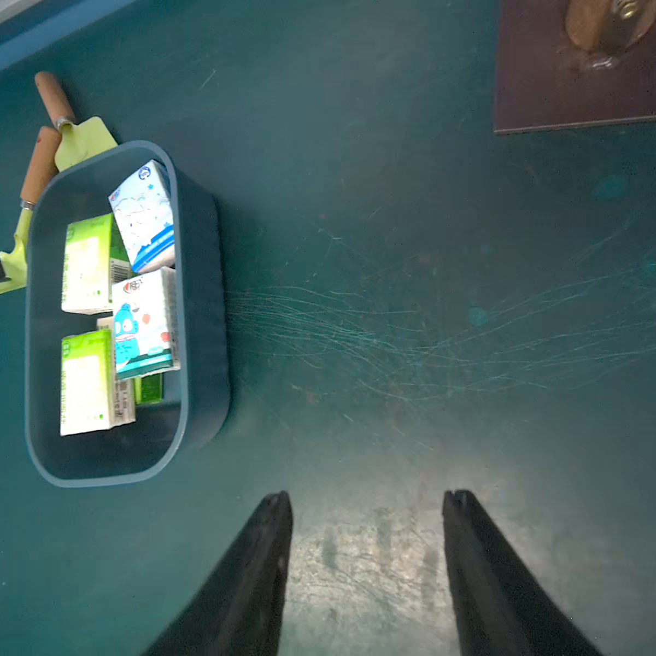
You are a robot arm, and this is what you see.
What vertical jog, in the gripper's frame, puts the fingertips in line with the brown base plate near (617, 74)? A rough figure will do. Up: 110 millimetres.
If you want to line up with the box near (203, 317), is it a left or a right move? Left.
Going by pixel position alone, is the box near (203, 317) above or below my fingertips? Above.
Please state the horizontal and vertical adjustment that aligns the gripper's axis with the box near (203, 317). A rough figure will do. Left: 124 millimetres, then down: 46 millimetres.
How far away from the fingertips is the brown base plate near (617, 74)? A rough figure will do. 308 millimetres.
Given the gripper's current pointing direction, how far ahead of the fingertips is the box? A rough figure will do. 192 millimetres.
